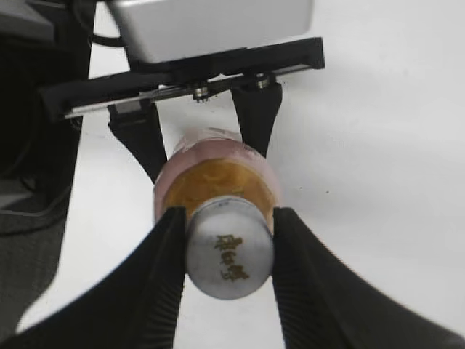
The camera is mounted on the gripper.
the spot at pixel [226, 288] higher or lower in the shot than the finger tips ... lower
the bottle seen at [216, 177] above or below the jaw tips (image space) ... above
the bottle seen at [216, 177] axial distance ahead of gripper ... 2.7 cm
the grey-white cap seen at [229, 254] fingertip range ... 1.6 cm
